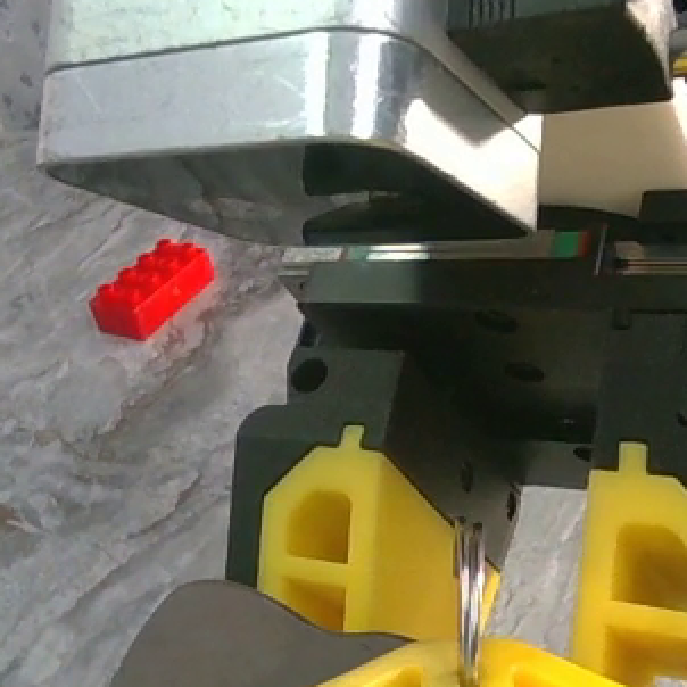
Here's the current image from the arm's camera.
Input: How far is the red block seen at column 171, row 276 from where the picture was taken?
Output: That's 475 mm.
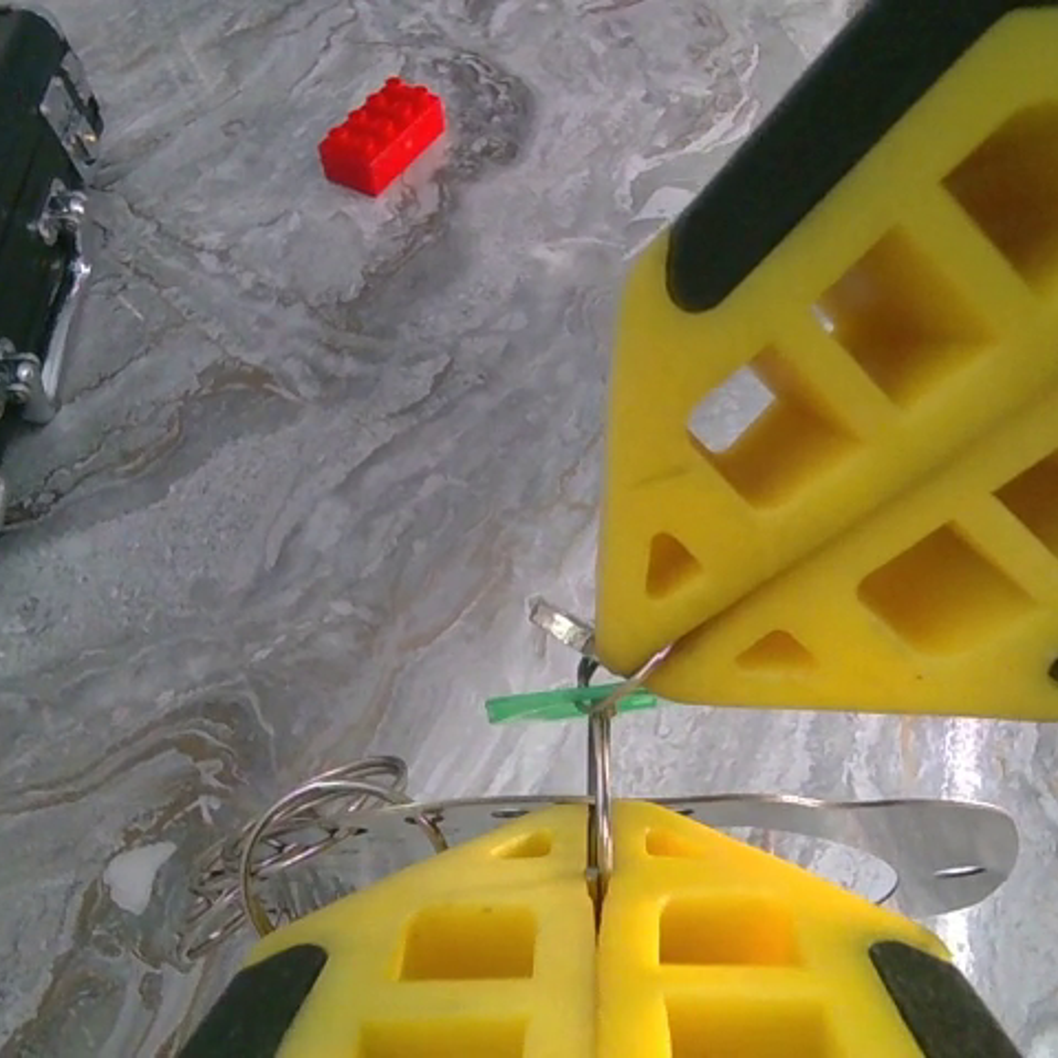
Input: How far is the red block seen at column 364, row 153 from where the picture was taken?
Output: That's 414 mm.
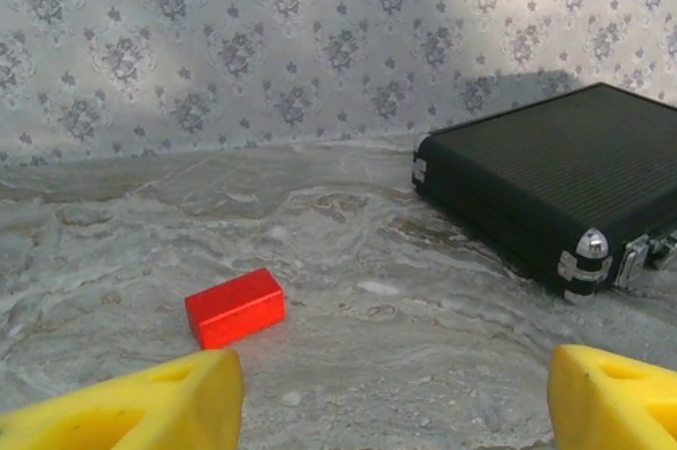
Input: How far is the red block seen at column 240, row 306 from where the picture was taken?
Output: That's 350 mm.
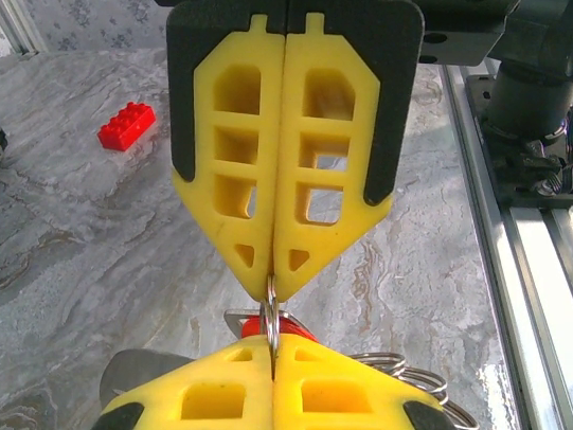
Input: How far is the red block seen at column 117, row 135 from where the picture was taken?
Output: That's 448 mm.
